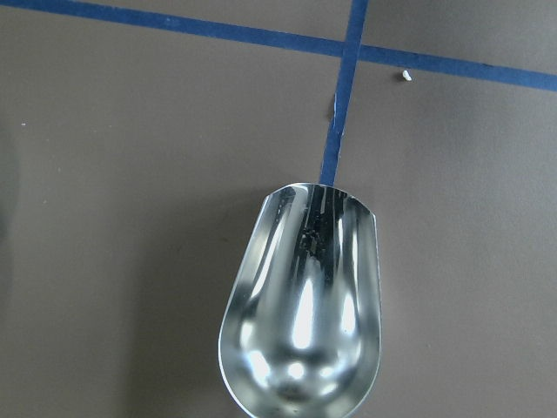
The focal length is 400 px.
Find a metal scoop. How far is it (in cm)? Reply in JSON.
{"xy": [300, 335], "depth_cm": 25.3}
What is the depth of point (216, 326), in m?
0.282
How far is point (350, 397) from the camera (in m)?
0.243
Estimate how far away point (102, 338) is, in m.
0.288
